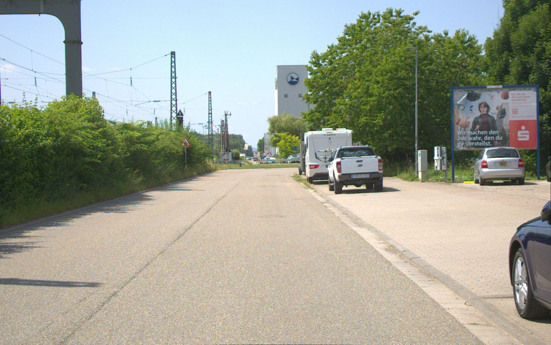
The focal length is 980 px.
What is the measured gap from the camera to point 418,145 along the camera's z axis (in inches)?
2223

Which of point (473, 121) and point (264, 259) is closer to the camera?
point (264, 259)

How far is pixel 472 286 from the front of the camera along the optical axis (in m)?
11.1

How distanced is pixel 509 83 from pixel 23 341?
148 ft

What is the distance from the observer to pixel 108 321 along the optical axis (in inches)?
352

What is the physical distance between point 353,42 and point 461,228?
149 ft

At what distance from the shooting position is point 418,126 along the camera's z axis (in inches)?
2222

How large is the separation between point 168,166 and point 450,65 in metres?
19.3

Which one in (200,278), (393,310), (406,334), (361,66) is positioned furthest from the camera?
(361,66)

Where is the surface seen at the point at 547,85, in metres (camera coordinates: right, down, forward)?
(11.91, -3.60, 42.78)

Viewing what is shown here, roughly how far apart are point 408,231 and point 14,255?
25.2ft

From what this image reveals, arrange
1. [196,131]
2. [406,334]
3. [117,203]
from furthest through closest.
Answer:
[196,131] > [117,203] > [406,334]

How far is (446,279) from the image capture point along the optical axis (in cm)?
1171

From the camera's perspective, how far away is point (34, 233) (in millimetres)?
18457

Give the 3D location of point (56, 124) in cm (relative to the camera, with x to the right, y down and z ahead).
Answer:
(-578, -116, 2619)

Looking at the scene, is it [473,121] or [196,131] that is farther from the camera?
[196,131]

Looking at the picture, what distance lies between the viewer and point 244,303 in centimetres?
1001

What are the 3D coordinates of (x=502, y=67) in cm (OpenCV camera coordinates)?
(1193, -523, 5120)

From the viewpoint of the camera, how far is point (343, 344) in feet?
26.0

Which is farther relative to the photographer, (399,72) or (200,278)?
(399,72)

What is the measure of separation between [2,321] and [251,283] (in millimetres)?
3523

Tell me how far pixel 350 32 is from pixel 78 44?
77.1 ft

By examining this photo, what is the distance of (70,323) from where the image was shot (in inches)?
345
